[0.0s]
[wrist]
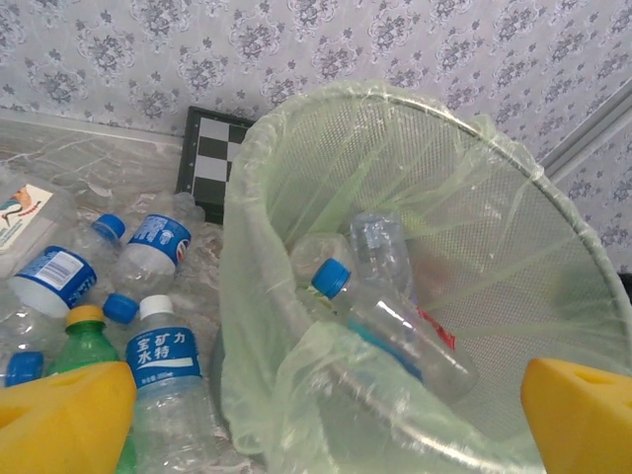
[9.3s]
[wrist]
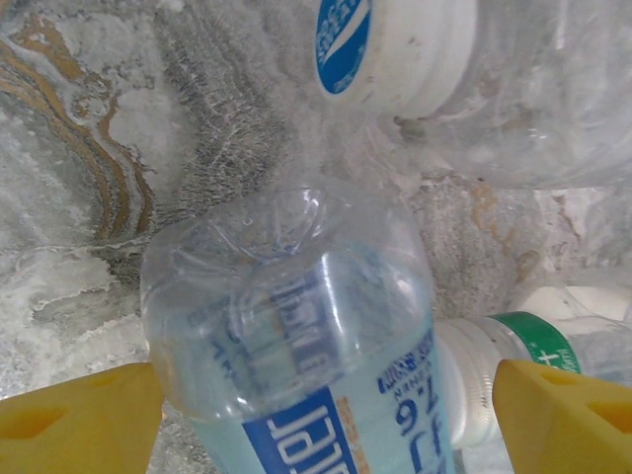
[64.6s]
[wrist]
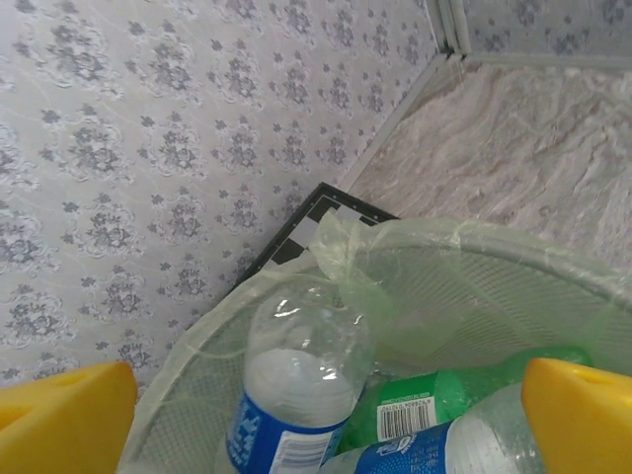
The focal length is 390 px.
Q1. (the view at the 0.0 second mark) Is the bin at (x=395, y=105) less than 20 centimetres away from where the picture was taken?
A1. no

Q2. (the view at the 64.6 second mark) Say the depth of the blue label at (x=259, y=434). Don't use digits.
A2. eighteen centimetres

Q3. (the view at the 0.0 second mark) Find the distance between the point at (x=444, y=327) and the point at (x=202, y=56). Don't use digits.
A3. forty-five centimetres

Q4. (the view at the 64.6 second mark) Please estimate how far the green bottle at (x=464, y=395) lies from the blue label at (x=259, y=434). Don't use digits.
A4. ten centimetres

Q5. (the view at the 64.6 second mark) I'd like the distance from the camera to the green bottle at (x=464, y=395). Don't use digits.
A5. eighteen centimetres

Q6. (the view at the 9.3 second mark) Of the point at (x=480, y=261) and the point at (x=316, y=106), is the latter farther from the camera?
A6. no

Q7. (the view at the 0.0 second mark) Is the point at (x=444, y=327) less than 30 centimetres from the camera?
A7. no

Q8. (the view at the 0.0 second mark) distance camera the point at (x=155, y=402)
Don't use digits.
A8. thirty-two centimetres

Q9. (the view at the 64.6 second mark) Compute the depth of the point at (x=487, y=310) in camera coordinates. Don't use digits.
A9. eighteen centimetres

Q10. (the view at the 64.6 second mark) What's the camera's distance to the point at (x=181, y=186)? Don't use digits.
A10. forty-six centimetres

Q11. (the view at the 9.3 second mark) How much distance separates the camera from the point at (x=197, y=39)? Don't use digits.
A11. nine centimetres

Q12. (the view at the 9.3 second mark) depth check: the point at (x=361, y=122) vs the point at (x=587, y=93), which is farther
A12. the point at (x=361, y=122)

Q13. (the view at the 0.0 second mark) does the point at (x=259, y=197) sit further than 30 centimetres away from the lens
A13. no

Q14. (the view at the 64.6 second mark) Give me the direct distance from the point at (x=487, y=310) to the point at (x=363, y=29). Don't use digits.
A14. fifty-two centimetres

